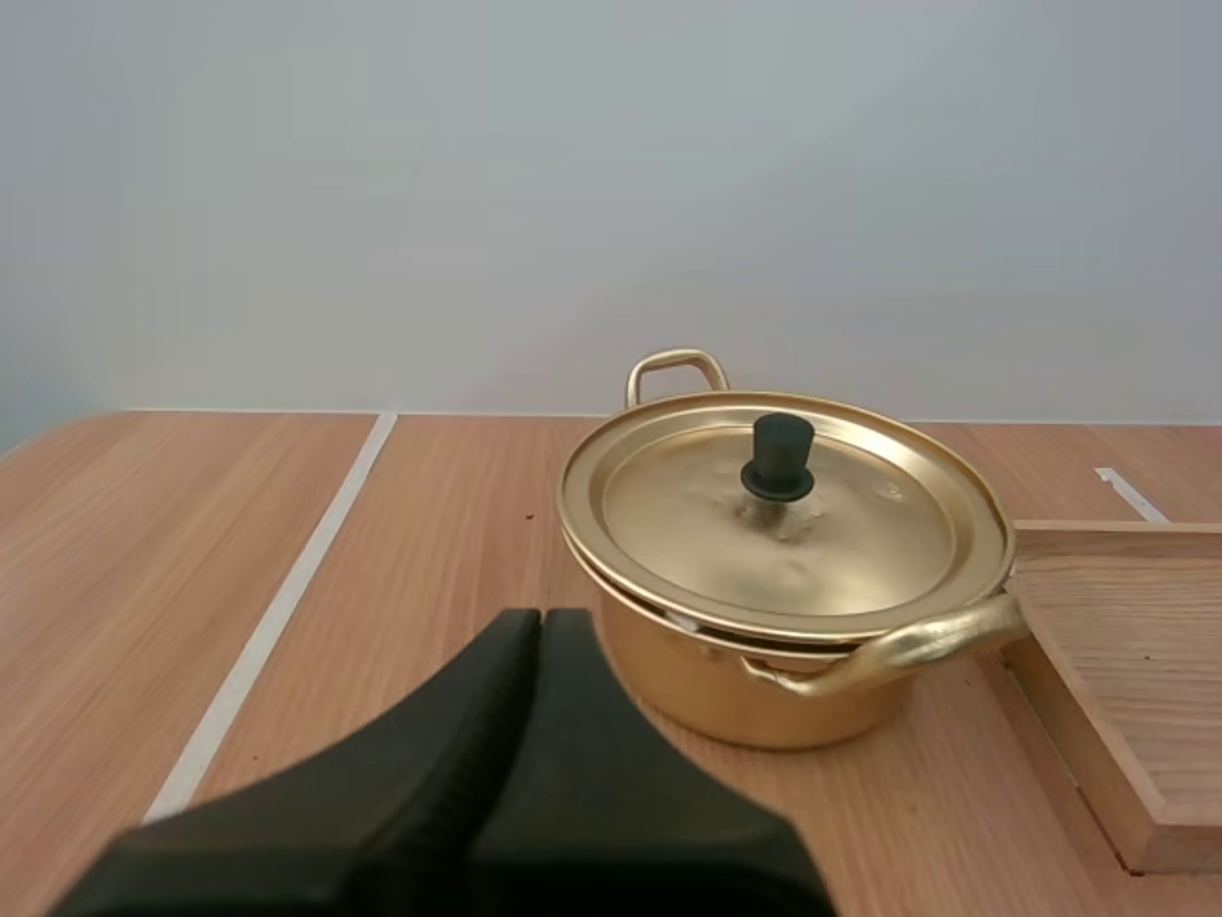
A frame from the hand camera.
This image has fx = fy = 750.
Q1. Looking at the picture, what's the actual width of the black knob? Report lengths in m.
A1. 0.020 m

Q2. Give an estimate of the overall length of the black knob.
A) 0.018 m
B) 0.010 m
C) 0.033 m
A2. C)

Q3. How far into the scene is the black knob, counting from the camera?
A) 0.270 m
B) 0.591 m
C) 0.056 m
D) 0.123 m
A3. A)

